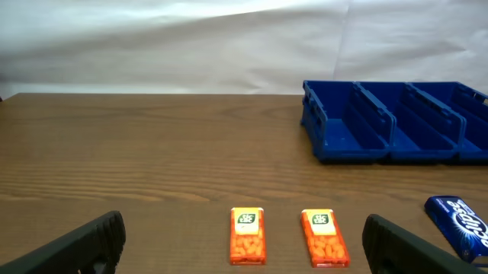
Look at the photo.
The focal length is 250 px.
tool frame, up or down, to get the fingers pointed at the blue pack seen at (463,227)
down
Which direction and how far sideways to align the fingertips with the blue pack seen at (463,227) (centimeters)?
right 23.2
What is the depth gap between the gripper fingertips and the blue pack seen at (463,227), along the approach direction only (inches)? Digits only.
5.4
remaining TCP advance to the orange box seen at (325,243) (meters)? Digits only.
0.117
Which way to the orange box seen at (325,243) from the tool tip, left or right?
right
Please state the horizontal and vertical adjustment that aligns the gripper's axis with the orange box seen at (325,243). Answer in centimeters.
right 8.5 / down 14.2
